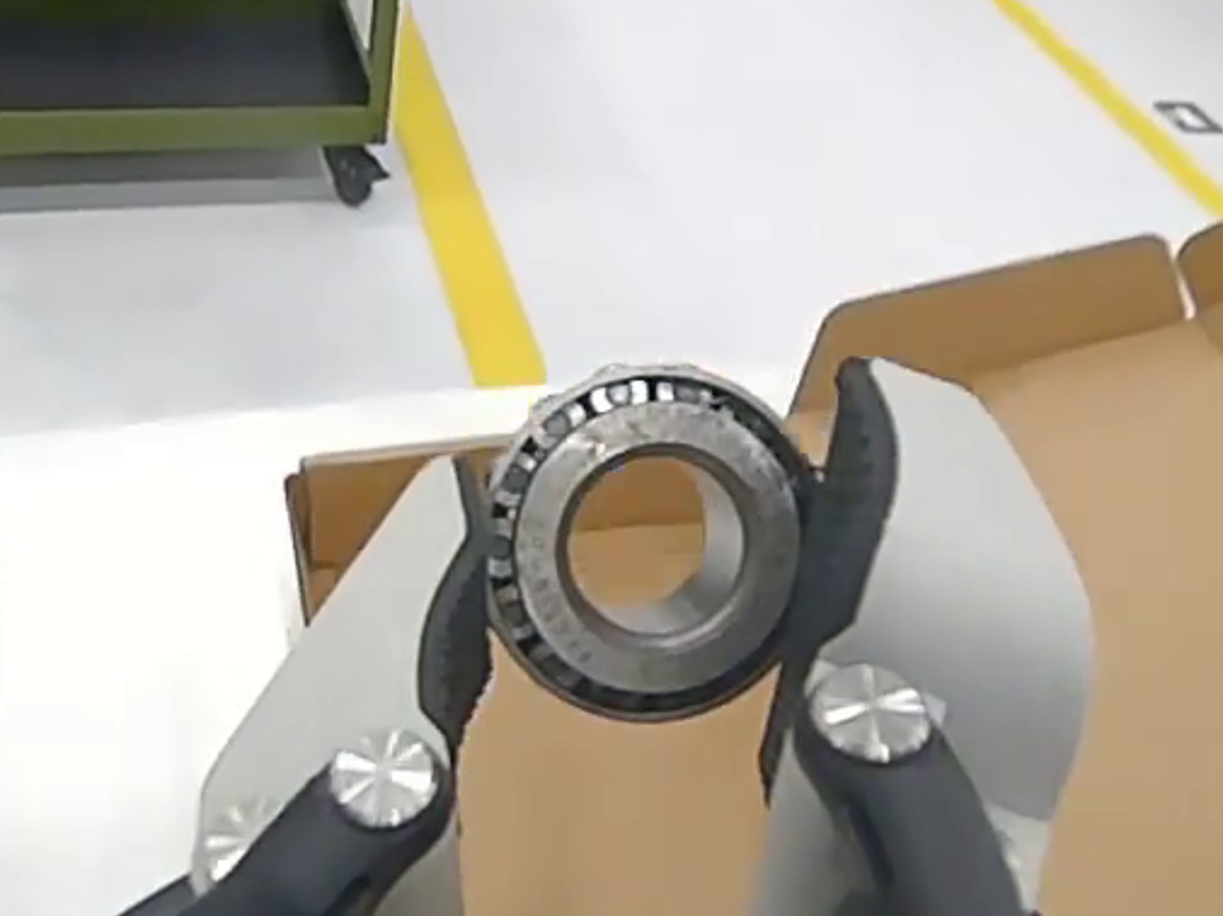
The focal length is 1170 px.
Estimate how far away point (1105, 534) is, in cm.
46.9
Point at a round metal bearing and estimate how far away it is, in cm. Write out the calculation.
Pixel: (693, 648)
Edge pixels: (651, 369), (651, 718)
Apparent span = 718 - 369 = 349 px
Actual span ~ 3.7 cm
Distance = focal length * actual span / apparent span = 1170 * 3.7 / 349 = 12.4 cm
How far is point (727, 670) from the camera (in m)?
0.124
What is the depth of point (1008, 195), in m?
1.905
